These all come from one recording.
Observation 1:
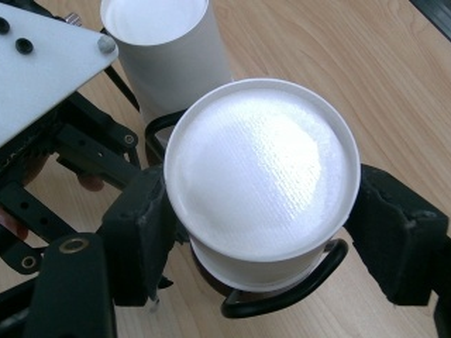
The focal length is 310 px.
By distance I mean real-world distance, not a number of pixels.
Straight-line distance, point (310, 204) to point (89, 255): 5.5 centimeters.
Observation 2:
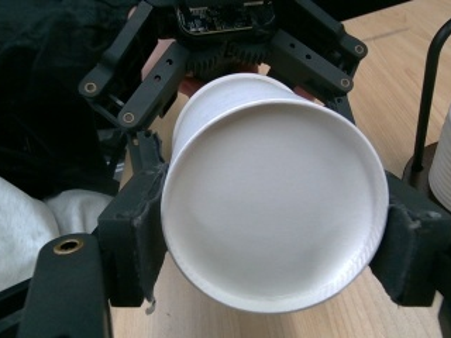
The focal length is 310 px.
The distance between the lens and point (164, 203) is 7.2 centimeters.
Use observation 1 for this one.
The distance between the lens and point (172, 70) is 16.1 centimeters.
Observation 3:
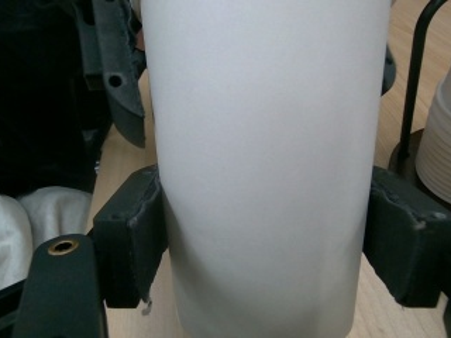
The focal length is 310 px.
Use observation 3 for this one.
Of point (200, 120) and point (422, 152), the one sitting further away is point (422, 152).
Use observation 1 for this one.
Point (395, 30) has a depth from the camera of 33.0 centimeters.
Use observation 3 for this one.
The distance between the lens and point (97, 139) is 36.9 centimeters.
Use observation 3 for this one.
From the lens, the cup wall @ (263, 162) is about 6.3 centimeters away.
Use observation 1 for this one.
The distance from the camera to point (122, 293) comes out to 7.2 centimeters.
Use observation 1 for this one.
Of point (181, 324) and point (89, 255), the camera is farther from point (181, 324).
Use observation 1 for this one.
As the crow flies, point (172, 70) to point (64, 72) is 7.2 centimeters.
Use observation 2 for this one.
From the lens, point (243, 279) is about 7.7 centimeters away.
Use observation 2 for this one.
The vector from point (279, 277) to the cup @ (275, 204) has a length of 1.9 centimeters.
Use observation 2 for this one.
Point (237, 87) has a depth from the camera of 9.0 centimeters.
